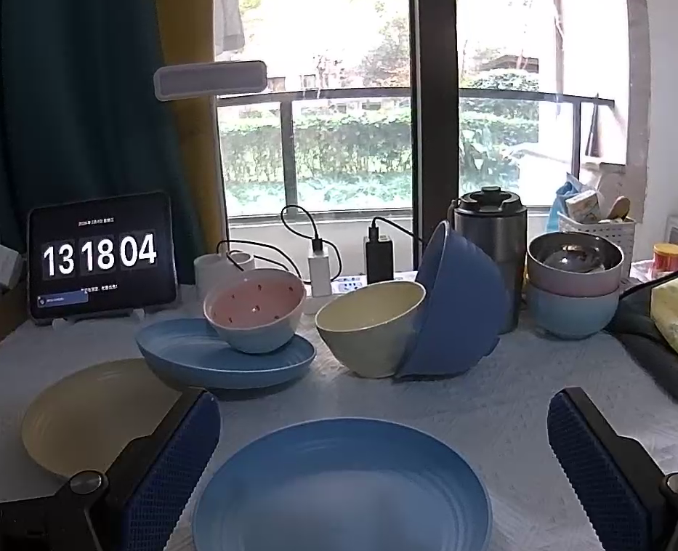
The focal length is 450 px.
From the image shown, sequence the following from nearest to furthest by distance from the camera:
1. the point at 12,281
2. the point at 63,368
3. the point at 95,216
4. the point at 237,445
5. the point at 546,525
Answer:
1. the point at 546,525
2. the point at 237,445
3. the point at 63,368
4. the point at 12,281
5. the point at 95,216

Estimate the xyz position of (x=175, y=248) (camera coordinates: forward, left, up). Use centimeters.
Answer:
(67.3, 25.8, 4.1)

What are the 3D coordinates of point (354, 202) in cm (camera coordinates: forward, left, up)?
(218.9, -7.3, 36.0)

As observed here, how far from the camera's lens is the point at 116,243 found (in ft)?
2.015

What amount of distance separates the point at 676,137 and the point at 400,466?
247.6cm

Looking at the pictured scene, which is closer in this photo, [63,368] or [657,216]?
[63,368]

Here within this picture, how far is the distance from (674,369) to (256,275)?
0.480 meters

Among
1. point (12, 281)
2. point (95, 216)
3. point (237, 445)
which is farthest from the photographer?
point (95, 216)

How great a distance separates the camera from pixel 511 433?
34.4cm

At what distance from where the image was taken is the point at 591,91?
74.48 inches

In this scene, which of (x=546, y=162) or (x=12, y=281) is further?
(x=546, y=162)

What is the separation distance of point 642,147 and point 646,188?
0.740ft

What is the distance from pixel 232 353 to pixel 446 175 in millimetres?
451

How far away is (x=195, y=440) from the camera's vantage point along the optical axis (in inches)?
4.02

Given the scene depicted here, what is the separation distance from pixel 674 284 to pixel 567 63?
1.995 metres

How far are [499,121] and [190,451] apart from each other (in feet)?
7.649

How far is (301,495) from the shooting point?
299 millimetres

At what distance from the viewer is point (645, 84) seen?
5.788 feet

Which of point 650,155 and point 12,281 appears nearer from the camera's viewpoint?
point 12,281

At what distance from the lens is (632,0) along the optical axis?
1617 mm

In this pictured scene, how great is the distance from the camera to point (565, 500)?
26.1 centimetres

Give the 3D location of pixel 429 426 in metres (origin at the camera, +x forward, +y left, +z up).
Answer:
(0.370, -0.077, -0.132)

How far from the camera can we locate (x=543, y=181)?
2.185 metres
